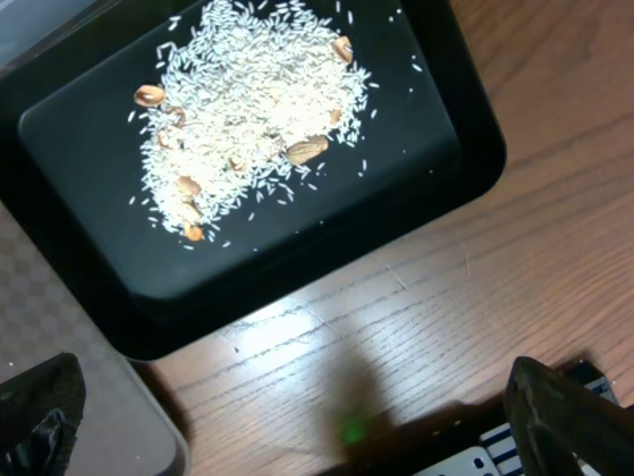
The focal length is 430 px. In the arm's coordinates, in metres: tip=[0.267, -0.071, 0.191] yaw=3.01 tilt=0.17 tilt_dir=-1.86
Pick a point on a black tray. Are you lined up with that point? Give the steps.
Black tray: pixel (50, 143)
Spot straight below the gripper: (282, 210)
Error right in the image ≈ -0.151 m
Error up in the image ≈ 0.046 m
Image right, in the arm's axes = (cos(yaw), sin(yaw)) = (cos(3.01), sin(3.01)) = (-0.991, 0.131)
Image up, in the arm's axes = (-sin(yaw), cos(yaw)) = (-0.131, -0.991)
Move = error right × image right + error up × image up = -0.151 × (-0.991, 0.131) + 0.046 × (-0.131, -0.991) = (0.144, -0.065) m
New position = tip + move = (0.267, -0.071) + (0.144, -0.065) = (0.411, -0.136) m
Length of the move = √(0.144² + (-0.065)²) = 0.158 m
Lined up (within 0.02 m)? 0.158 ≥ 0.02, so no
